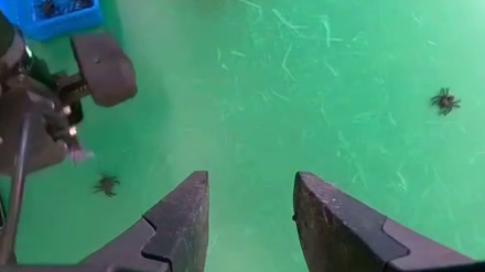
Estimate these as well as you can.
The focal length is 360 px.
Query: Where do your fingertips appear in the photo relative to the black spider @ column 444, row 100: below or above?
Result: below
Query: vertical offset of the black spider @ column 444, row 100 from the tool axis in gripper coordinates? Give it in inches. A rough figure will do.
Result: 2 inches down
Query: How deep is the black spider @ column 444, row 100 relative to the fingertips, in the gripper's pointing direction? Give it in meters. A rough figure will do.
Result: 0.32 meters
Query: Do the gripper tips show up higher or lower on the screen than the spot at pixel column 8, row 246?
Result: higher
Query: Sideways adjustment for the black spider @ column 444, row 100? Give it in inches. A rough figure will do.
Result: 10 inches right
